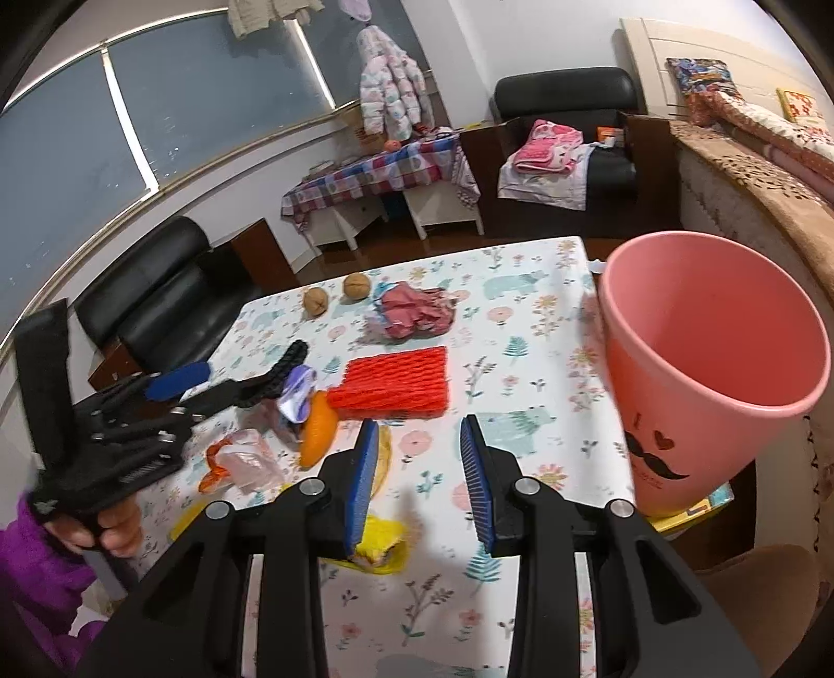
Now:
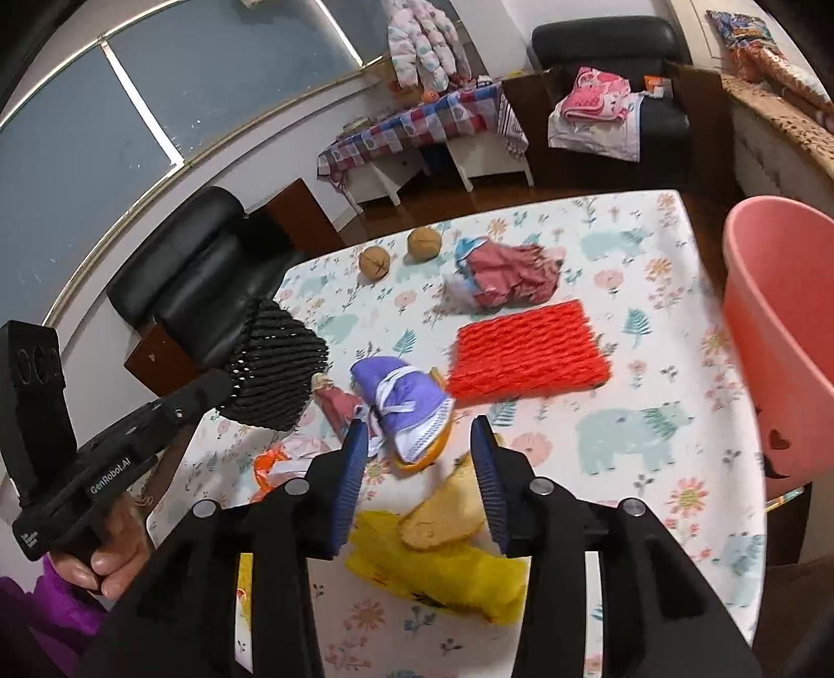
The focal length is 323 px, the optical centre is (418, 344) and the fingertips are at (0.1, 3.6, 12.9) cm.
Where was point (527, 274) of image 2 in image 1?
[426, 311]
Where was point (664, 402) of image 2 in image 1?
[530, 406]
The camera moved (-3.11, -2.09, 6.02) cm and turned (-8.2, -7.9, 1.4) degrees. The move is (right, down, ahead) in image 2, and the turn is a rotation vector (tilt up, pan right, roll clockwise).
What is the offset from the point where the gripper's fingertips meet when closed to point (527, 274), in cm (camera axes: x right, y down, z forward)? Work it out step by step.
Match in image 1: (426, 311)
Lens distortion: too large to triangulate
Depth by eye: about 21.1 cm
Right of the camera: about 7.5 cm
Down from the camera: about -4.8 cm
From the fingertips = (right, down, depth) - fingertips = (7.5, -4.8, 21.1) - (0.1, 3.6, 12.9) = (7.4, -8.4, 8.2) cm
Is that point where the fingertips would close? no
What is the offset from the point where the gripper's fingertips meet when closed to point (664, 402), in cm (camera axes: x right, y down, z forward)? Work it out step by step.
Match in image 1: (530, 406)
Lens distortion: too large to triangulate
Depth by eye: about 13.6 cm
Right of the camera: about 13.4 cm
Down from the camera: about 3.2 cm
From the fingertips = (right, down, depth) - fingertips = (13.4, 3.2, 13.6) - (0.1, 3.6, 12.9) = (13.3, -0.4, 0.7) cm
Is that point where the fingertips would close? no
